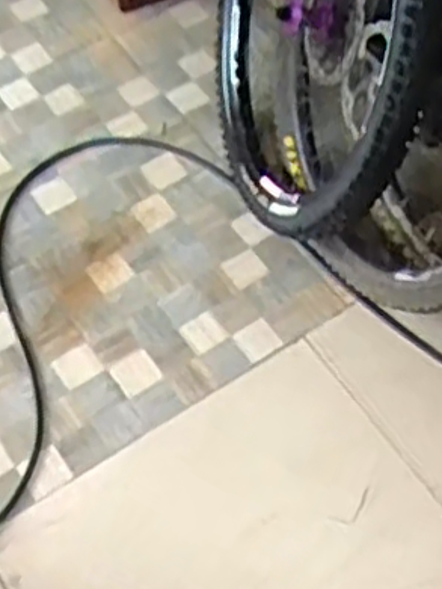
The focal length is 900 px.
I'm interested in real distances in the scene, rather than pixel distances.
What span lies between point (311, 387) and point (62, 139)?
71.8cm

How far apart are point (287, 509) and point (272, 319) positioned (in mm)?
335

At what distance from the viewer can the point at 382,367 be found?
143.4cm

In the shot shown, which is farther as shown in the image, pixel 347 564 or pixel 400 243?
pixel 400 243

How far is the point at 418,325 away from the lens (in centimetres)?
146.3

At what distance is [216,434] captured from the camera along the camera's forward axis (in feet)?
4.63

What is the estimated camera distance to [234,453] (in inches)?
54.96

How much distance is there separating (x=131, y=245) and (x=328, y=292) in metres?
0.35

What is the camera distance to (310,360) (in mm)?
1472

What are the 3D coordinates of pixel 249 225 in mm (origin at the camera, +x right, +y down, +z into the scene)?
(52, -123, 1633)

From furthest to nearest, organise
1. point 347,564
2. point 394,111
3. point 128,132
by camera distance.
1. point 128,132
2. point 347,564
3. point 394,111

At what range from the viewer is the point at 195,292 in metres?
1.55

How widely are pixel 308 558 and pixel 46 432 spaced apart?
1.500 feet

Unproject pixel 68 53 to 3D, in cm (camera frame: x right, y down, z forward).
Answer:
(-30.1, -47.9, 185.3)

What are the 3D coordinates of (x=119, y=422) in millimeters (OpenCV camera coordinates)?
(-158, 201, 1434)

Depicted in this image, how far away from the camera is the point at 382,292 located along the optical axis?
4.780 ft

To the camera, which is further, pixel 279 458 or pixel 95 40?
pixel 95 40

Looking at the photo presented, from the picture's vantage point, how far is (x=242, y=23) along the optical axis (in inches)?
69.00

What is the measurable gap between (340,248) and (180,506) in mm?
508

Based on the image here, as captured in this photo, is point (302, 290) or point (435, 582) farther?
point (302, 290)

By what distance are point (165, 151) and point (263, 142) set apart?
19.8cm

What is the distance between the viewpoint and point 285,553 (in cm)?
131.0

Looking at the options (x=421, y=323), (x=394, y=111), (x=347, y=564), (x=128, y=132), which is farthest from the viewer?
(x=128, y=132)
